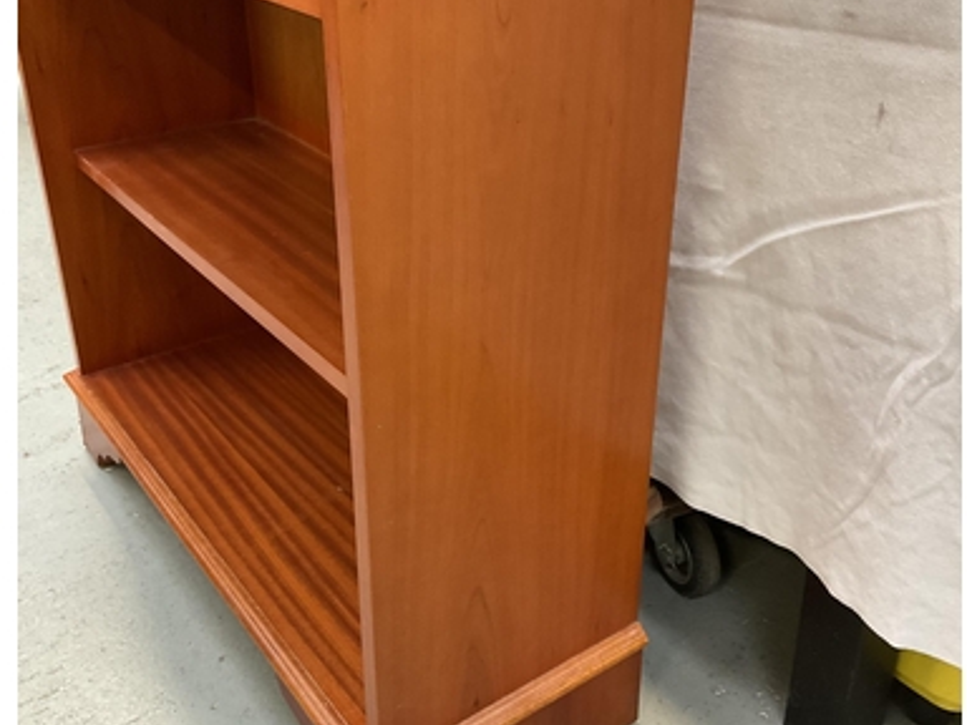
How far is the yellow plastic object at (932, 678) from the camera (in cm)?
98.1
